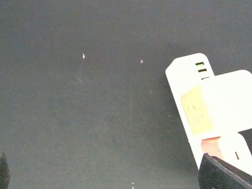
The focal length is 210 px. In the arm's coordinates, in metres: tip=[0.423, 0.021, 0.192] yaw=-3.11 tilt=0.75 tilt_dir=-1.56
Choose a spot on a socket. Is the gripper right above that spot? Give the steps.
Socket: pixel (214, 114)
Going straight down, the gripper lands at: (101, 161)
Gap right in the image ≈ 0.105 m
Gap up in the image ≈ 0.043 m
Image right, in the arm's axes = (cos(yaw), sin(yaw)) = (cos(-3.11), sin(-3.11)) = (-1.000, -0.032)
Image up, in the arm's axes = (-sin(yaw), cos(yaw)) = (0.032, -1.000)
Move = gap right · image right + gap up · image up = 0.105 · (-1.000, -0.032) + 0.043 · (0.032, -1.000) = (-0.104, -0.046) m
Target = tip + move = (0.423, 0.021) + (-0.104, -0.046) = (0.319, -0.025) m
Length of the move = √((-0.104)² + (-0.046)²) = 0.114 m
Lined up (within 0.02 m)? 0.114 ≥ 0.02, so no
